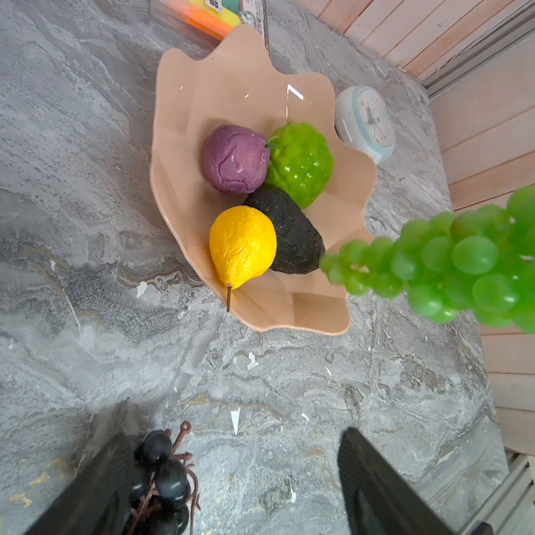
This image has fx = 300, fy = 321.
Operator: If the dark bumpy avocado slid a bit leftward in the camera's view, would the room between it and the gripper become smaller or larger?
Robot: smaller
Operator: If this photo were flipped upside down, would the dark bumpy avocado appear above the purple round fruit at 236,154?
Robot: yes
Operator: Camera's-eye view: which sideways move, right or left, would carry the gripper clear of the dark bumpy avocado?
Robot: left
